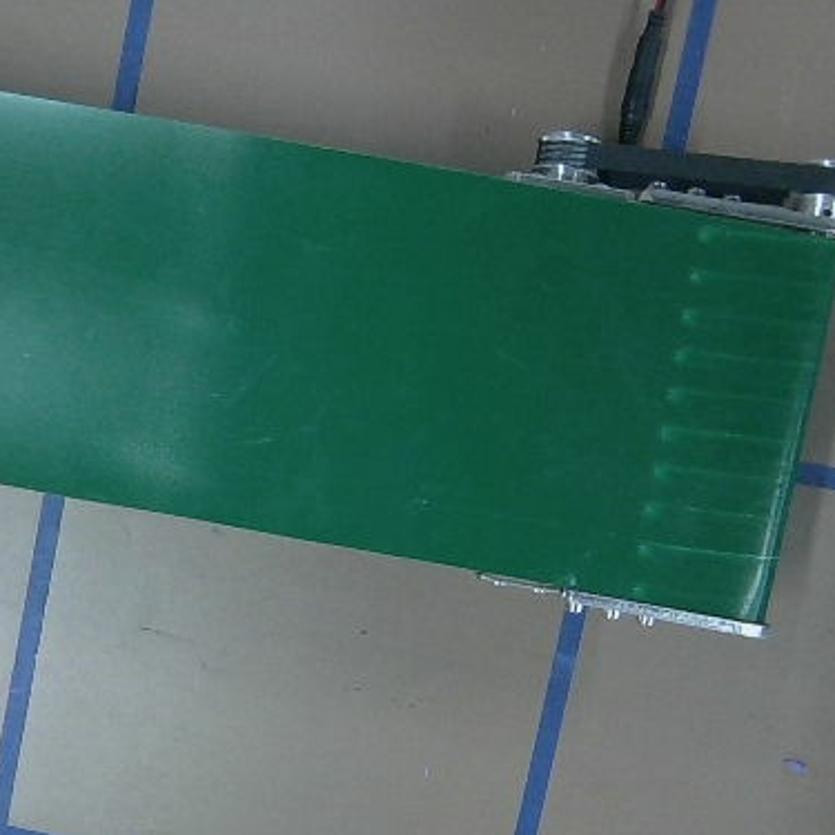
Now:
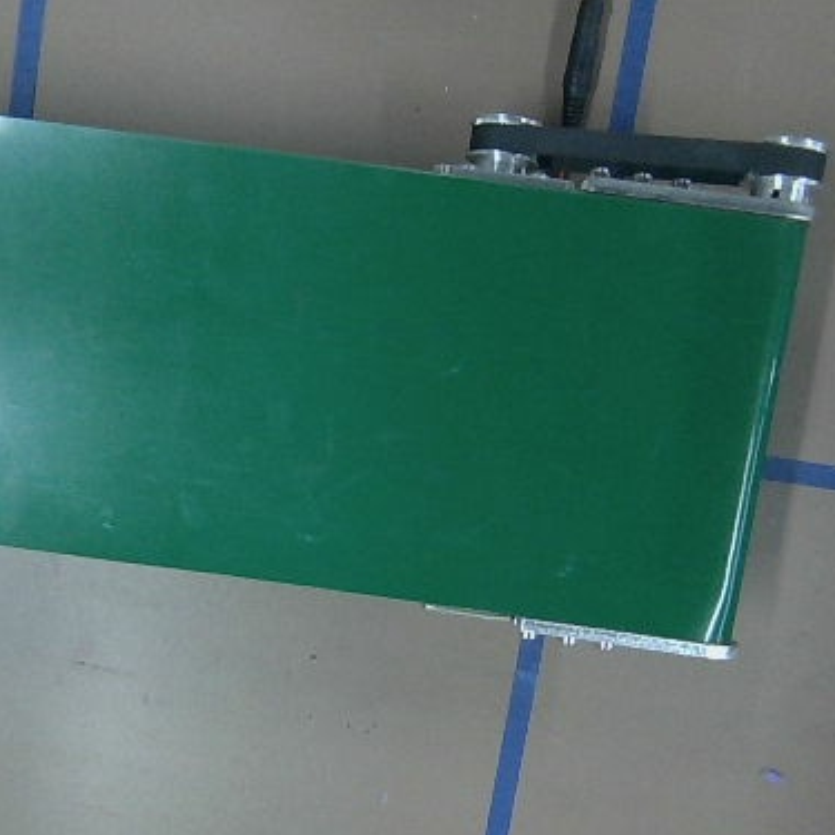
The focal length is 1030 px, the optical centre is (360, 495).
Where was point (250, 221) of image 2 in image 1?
[337, 215]
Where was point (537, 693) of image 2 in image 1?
[574, 676]
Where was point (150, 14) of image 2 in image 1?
[246, 31]
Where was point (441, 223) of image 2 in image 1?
[512, 224]
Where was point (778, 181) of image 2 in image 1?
[819, 199]
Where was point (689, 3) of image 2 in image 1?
[738, 42]
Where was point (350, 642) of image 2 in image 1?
[400, 619]
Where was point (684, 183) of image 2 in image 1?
[733, 198]
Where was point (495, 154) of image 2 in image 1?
[559, 168]
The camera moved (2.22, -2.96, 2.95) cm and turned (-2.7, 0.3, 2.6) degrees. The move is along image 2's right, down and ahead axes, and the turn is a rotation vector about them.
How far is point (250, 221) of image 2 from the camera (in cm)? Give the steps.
Match in image 1: (337, 215)
Lens distortion: small
Without the rotation = (337, 215) rotated by (2.7, -0.3, -2.6) degrees = (317, 164)
Disparity in x = 317 − 250 = 67 px
Pixels from centre = 317 − 360 = -43 px
Depth = (focal length × move right − pixels from centre × move ahead) / disparity = (1030 × 2.22 − (-43) × 2.95) / 67 = (2286.6 − (-126.85)) / 67 = 2413.45 / 67 = 36.0 cm
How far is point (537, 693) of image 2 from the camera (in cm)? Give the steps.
Match in image 1: (574, 676)
Lens distortion: small
Without the rotation = (574, 676) rotated by (2.7, -0.3, -2.6) degrees = (574, 617)
Disparity in y = 617 − 693 = -76 px
Pixels from centre = 617 − 495 = 122 px
Depth = (focal length × move down − pixels from centre × move ahead) / disparity = (1030 × (-2.96) − 122 × 2.95) / (-76) = (-3048.8 − 359.9) / (-76) = -3408.7 / (-76) = 44.9 cm
